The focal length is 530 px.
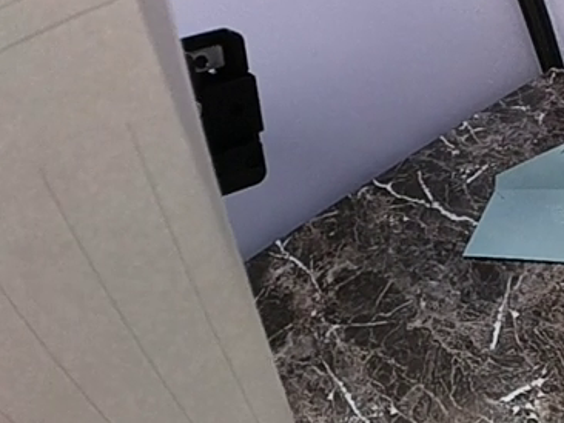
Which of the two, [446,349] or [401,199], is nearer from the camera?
[446,349]

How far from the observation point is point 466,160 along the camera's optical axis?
2.162 ft

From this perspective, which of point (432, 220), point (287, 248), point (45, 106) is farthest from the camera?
point (287, 248)

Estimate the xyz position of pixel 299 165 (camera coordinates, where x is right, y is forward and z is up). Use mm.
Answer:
(25, 756, 66)

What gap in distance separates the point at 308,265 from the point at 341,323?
128mm

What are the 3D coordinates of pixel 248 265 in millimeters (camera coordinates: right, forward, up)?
(-47, 742, -75)

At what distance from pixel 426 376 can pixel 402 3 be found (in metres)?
0.516

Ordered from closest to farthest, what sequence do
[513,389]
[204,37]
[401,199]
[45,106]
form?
[45,106] < [204,37] < [513,389] < [401,199]

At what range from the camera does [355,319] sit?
0.541m

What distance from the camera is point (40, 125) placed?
60mm

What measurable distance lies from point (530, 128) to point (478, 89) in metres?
0.160

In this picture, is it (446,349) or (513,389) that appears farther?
(446,349)

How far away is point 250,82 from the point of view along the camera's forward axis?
213 mm

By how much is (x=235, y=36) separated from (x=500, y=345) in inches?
13.67

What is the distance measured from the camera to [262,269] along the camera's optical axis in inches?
28.07

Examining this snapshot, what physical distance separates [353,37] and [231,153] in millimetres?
542

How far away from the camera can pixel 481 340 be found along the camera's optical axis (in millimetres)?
431

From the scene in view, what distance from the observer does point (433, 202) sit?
0.626 metres

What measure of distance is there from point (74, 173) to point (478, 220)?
548 mm

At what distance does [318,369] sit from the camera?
1.682 ft

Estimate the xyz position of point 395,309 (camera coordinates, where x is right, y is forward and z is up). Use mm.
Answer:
(114, 520, -99)

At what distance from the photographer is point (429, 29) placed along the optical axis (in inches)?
28.39

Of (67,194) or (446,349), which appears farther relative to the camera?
(446,349)
